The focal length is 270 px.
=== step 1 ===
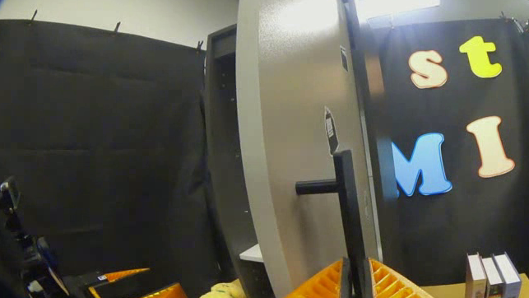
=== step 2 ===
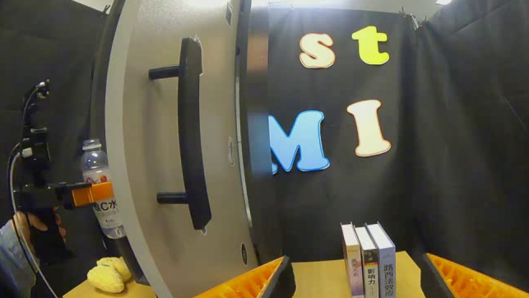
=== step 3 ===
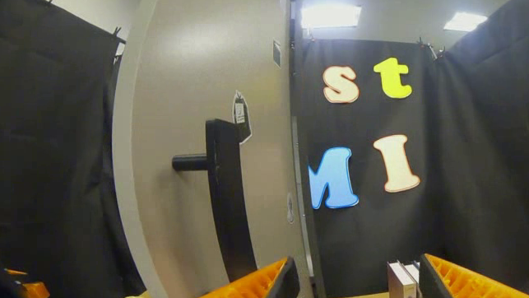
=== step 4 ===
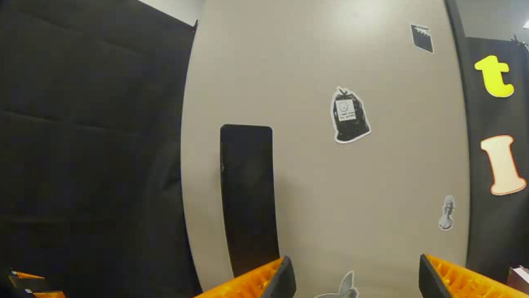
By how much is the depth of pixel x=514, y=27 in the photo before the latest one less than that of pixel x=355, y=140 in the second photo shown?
0.57 metres
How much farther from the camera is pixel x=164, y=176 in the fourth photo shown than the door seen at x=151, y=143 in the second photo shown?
0.72 metres
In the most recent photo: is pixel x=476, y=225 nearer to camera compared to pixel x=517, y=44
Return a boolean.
true
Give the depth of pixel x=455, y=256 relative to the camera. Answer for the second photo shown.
~0.70 metres
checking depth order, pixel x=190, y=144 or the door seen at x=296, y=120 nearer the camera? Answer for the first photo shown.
the door seen at x=296, y=120
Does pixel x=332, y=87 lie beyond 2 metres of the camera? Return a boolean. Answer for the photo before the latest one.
false
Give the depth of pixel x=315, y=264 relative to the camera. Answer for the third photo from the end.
~0.85 metres
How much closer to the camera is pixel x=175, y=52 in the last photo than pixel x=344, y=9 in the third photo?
1.24 metres
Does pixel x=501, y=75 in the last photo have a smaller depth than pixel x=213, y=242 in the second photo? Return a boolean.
false
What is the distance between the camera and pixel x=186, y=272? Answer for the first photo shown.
~1.08 metres
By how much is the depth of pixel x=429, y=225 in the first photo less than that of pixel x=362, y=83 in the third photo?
0.30 metres
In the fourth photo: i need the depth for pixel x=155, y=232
~0.82 metres
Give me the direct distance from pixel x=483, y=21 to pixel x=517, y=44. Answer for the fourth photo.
~1.61 metres
